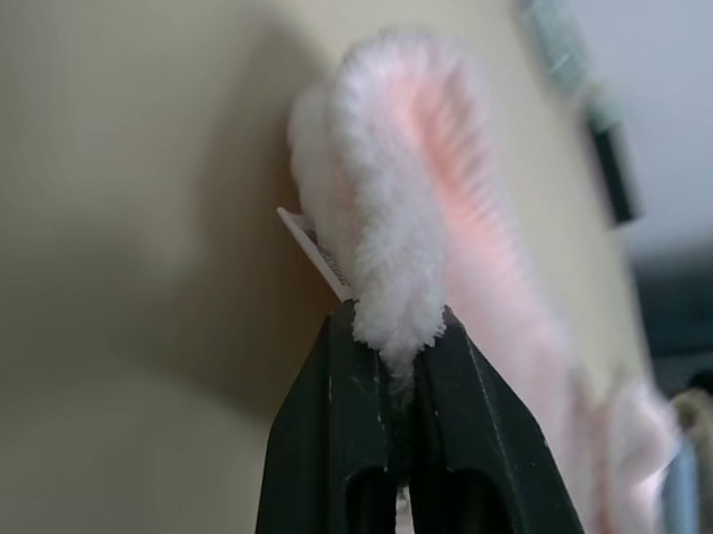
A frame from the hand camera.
**Question:** Check if the spot at [349, 122] is closer to camera than the spot at [403, 234].
**Answer:** no

**Question:** Tell me the distance from the viewpoint to the spot at [496, 385]. Use mm.
**Answer:** The depth is 70 mm.

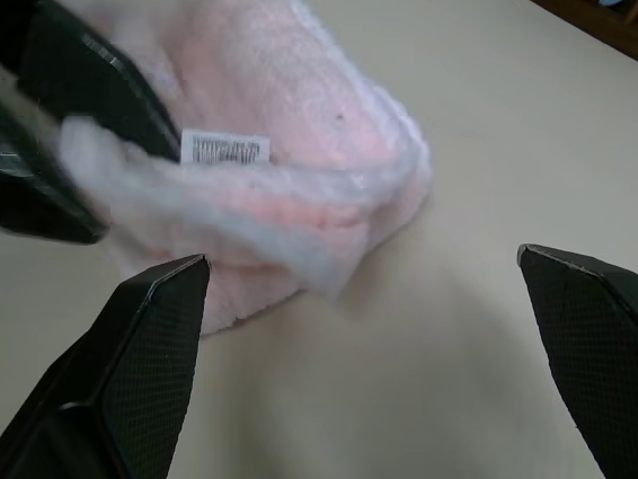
**Question:** Check if the white label located at [226, 149] is closer to camera than the spot at [637, 415].
**Answer:** no

**Question:** Tell me the distance from the viewpoint to the spot at [115, 52]. Use mm.
**Answer:** The depth is 117 mm.

